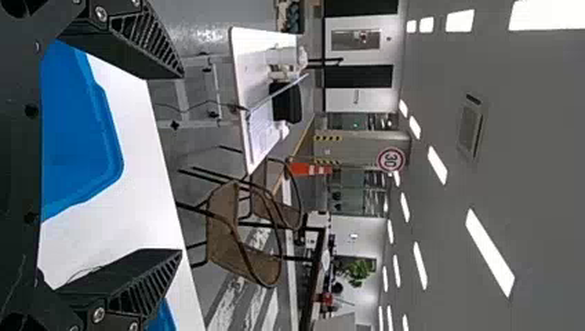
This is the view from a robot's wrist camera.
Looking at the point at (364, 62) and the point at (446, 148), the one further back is the point at (364, 62).
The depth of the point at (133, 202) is 1.7 ft.
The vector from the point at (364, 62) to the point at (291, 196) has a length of 18.1 ft.
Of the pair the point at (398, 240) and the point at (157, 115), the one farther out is the point at (398, 240).
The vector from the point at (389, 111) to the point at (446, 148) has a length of 15.6 ft.
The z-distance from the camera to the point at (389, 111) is 31.3 ft.
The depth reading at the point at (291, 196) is 18.9 ft.
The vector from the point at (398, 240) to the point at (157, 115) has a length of 28.2 ft.
